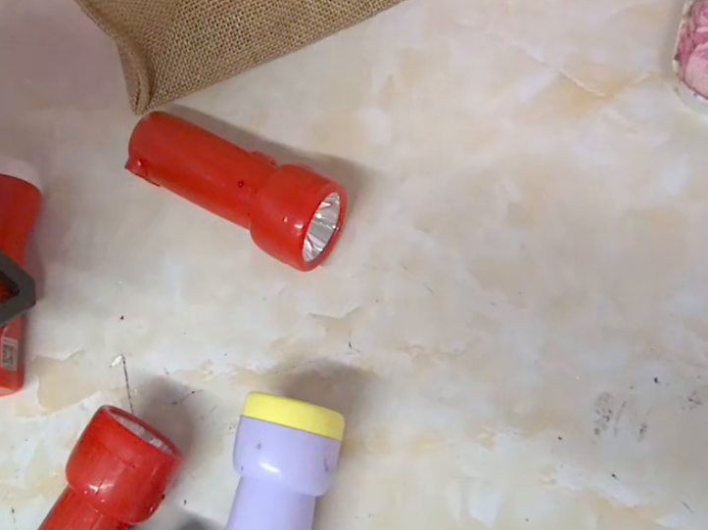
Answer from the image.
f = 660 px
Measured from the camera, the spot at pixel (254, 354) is 335 millimetres away.
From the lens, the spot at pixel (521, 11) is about 385 millimetres away.
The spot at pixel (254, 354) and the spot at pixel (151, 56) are 171 millimetres apart.
